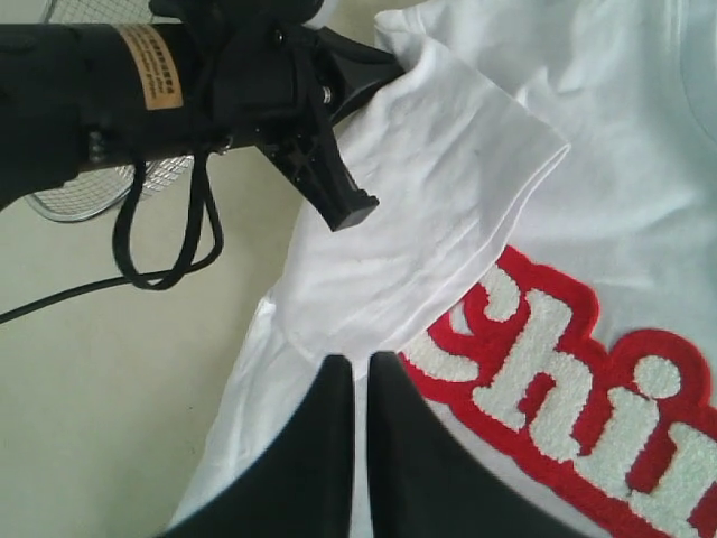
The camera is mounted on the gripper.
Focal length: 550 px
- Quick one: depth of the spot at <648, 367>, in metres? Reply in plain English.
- That's 0.236 m.
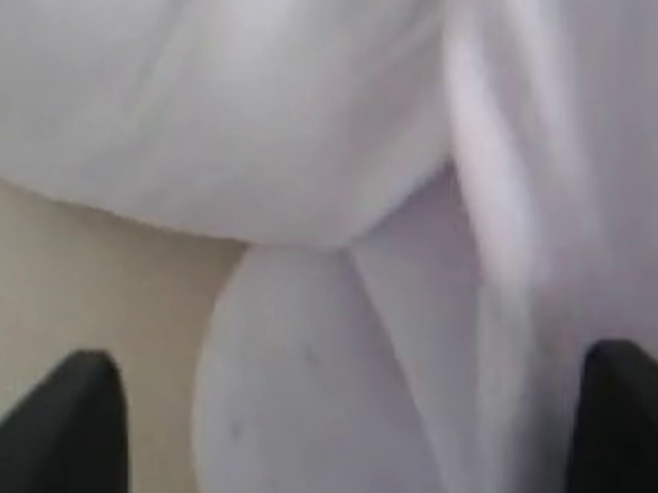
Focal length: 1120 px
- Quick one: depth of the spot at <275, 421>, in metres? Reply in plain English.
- That's 0.205 m.
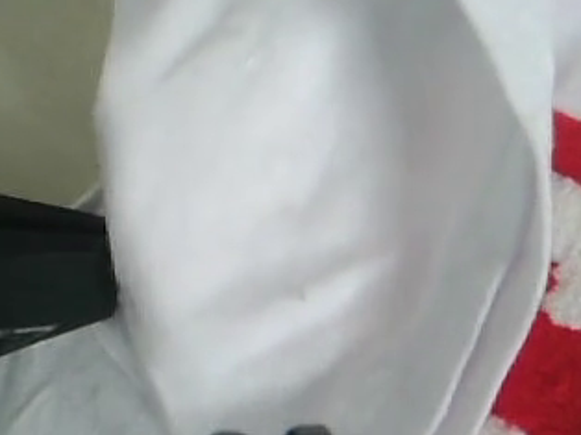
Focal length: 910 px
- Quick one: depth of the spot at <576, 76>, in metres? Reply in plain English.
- That's 0.182 m.
